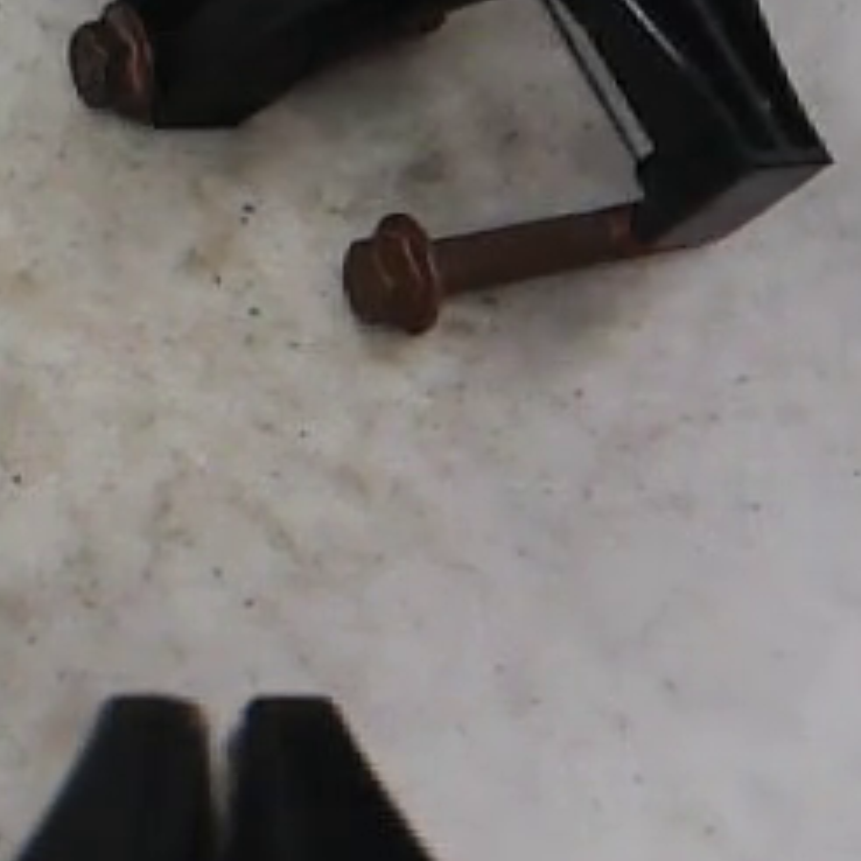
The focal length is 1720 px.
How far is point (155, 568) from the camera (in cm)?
26.1
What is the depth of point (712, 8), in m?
0.241
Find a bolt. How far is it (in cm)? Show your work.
Location: (117, 68)
Endpoints: (112, 8), (112, 110)
Apparent size = 110 - 8 = 102 px
True size ≈ 1.7 cm
Distance from the camera = focal length * true size / apparent size = 1720 * 1.7 / 102 = 28.7 cm
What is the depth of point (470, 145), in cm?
31.3
